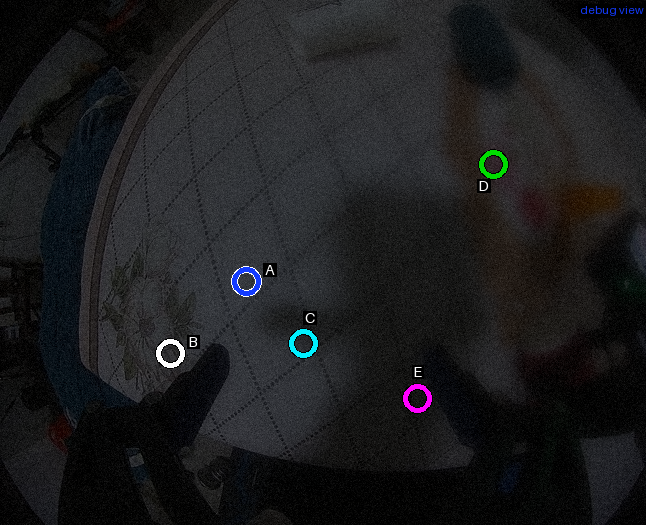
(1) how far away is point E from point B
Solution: Estimated: 22.3cm.
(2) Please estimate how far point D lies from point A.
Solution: 24.6cm or so.
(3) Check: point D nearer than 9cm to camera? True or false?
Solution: false
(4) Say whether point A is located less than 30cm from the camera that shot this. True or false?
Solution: true
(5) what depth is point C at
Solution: That's 18.3cm.
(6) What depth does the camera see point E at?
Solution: It's 18.2cm away.
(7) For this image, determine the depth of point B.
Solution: It's about 18.6cm away.
